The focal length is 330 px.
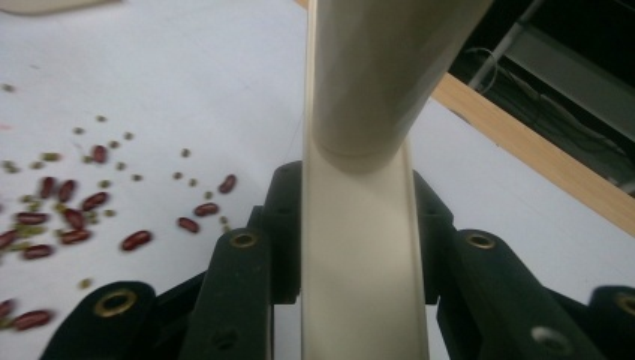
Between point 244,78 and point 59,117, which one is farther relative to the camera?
point 244,78

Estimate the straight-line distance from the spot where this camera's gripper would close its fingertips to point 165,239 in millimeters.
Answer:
136

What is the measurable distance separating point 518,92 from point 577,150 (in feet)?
1.349

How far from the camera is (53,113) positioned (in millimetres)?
231

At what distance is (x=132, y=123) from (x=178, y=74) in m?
0.066

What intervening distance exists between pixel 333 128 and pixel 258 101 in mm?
218

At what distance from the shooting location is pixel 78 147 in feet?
0.722

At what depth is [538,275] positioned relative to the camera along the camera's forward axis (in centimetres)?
24.8

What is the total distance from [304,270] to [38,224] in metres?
0.194

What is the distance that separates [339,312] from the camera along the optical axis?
69 millimetres

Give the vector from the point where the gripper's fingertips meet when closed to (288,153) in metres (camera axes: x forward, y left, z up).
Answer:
(0.146, 0.032, 0.027)

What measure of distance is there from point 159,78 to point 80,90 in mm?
58

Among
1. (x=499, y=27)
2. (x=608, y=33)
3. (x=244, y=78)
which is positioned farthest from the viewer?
(x=499, y=27)

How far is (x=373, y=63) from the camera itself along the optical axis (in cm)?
6.1

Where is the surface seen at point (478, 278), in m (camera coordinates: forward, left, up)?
(0.060, -0.030, -0.018)

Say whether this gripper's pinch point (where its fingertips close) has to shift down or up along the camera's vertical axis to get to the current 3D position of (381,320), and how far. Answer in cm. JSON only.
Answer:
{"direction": "down", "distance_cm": 2.3}

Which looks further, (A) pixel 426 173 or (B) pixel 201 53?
(B) pixel 201 53

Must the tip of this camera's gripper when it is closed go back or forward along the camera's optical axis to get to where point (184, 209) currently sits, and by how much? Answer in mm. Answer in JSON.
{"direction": "forward", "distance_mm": 100}

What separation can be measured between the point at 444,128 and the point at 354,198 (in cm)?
27.3

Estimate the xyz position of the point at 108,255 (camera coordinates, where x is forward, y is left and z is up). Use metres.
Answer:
(0.185, 0.119, -0.044)

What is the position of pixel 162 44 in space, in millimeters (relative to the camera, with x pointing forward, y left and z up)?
(299, 143, 125)

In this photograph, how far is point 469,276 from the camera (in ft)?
0.202

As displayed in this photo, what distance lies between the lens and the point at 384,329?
2.66 inches

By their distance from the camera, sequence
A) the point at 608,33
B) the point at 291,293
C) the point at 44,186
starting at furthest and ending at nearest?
the point at 608,33
the point at 44,186
the point at 291,293

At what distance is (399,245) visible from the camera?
0.076m

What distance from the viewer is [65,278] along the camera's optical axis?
0.571 ft

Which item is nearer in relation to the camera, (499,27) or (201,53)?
(201,53)
